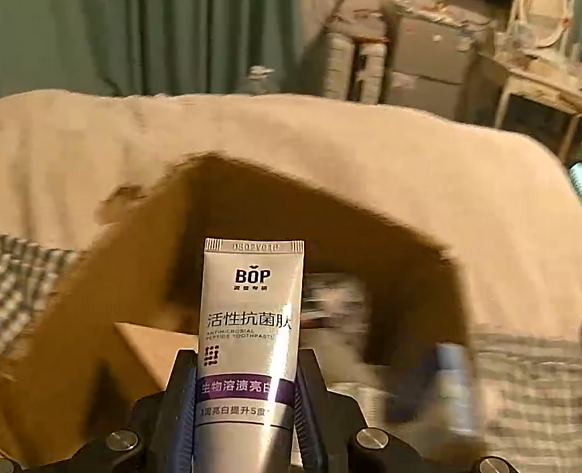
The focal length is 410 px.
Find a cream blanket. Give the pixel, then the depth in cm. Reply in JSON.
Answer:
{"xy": [325, 159], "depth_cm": 53.3}

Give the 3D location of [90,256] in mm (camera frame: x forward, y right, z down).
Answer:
(187, -99, 9)

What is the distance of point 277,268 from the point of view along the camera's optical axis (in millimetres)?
122

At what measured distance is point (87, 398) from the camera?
0.704 ft

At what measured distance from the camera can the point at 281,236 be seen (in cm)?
33.2

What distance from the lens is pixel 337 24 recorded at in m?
1.89

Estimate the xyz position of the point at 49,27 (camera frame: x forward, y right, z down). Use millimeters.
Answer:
(1238, -891, -825)

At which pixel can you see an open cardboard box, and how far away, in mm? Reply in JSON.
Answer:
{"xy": [98, 307], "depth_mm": 212}

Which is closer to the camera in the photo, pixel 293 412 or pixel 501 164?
pixel 293 412

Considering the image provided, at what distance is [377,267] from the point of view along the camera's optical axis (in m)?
0.33

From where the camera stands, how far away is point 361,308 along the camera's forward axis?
1.034 feet

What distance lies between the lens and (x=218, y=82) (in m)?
2.28

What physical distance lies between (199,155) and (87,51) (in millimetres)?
1743

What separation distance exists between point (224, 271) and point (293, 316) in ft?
0.08

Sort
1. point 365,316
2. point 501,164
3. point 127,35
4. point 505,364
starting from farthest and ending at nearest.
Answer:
point 127,35 > point 501,164 > point 505,364 > point 365,316

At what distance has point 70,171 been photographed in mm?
495

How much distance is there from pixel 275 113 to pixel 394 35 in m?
1.54

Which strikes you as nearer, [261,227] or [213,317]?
[213,317]

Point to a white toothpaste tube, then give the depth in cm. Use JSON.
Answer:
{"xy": [244, 421], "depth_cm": 9.8}

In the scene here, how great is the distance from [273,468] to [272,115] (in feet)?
1.84
